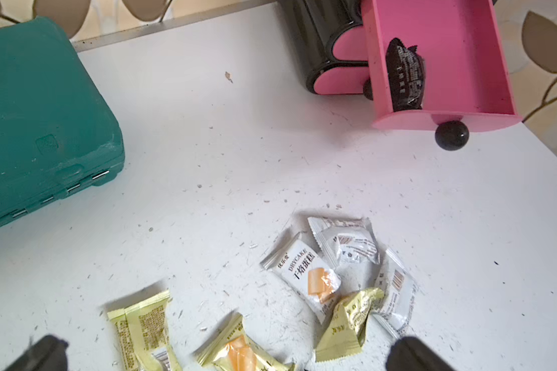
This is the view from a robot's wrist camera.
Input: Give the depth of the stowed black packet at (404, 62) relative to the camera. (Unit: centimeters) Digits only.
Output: 34.3
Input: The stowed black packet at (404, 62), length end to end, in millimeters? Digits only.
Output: 64
